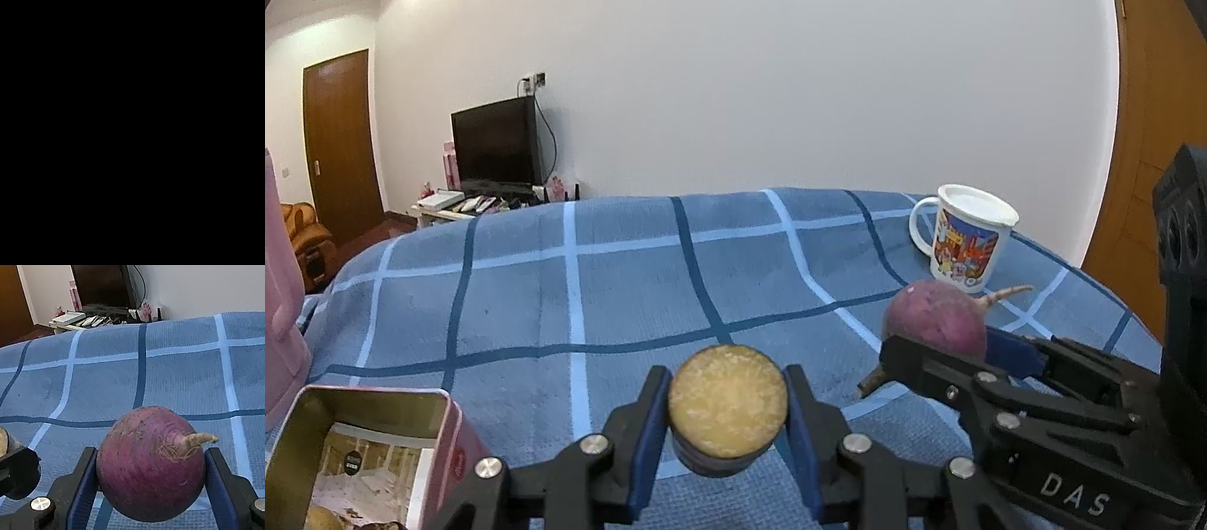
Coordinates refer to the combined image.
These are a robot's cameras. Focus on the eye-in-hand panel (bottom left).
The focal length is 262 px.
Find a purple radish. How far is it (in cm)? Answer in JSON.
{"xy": [151, 464], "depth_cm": 9.1}
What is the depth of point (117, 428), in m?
0.106
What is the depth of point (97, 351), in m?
0.355
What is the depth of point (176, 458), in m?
0.092
